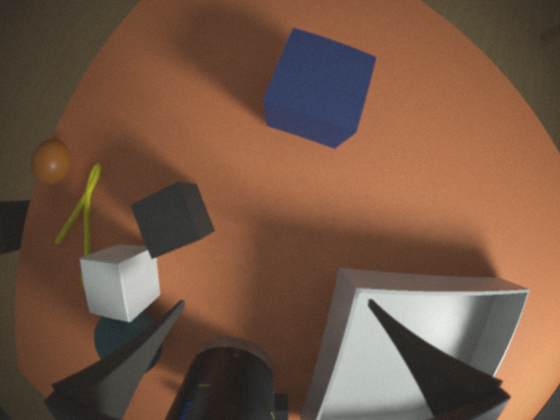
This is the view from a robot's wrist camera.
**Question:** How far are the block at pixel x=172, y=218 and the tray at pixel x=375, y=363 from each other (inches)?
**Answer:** 8.0 inches

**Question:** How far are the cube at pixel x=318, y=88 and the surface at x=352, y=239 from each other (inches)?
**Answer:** 4.3 inches

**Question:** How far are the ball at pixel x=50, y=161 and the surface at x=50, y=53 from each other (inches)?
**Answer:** 69.6 inches

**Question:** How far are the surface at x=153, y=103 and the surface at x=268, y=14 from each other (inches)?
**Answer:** 4.7 inches

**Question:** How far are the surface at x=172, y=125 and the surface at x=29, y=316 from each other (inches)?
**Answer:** 11.8 inches

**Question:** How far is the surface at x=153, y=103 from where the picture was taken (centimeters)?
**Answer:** 17.0 centimeters

